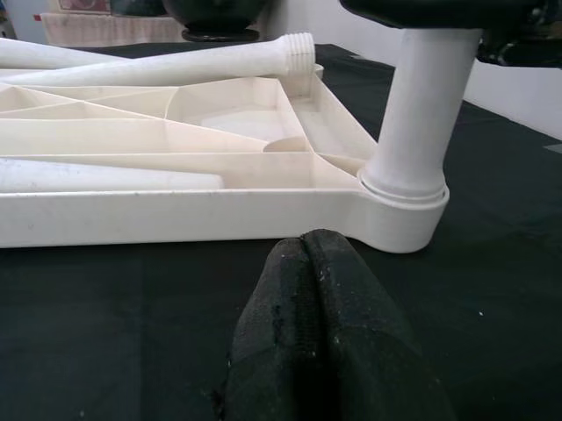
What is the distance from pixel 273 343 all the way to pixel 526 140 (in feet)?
1.53

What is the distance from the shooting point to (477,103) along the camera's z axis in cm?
52.2

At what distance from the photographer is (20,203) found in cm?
18.6

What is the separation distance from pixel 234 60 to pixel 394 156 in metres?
0.29

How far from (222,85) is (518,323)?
1.196ft

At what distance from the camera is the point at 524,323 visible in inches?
7.26

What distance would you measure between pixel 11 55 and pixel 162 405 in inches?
18.53

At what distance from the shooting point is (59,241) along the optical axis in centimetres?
20.3

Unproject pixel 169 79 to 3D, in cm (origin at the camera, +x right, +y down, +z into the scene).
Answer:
(-13.3, -15.3, 41.3)

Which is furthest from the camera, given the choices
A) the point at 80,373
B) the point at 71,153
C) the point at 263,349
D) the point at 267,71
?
the point at 267,71

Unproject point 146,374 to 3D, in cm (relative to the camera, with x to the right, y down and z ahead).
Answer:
(-5.9, 7.1, 15.2)

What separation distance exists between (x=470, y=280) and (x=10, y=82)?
472 millimetres

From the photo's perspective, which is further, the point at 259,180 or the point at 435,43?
the point at 259,180

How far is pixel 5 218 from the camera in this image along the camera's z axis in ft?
0.62

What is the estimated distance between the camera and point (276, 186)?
24.1 cm

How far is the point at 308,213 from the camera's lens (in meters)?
0.21

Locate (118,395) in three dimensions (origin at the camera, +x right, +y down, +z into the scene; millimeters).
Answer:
(-68, 75, 144)

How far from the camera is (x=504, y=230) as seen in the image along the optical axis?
0.25 metres

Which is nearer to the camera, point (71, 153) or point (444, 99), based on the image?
point (444, 99)

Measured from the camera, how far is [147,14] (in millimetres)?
1306

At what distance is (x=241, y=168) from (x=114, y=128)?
11.1 centimetres

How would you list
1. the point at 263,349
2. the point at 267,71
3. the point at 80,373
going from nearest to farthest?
the point at 263,349, the point at 80,373, the point at 267,71

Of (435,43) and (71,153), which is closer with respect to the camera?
(435,43)
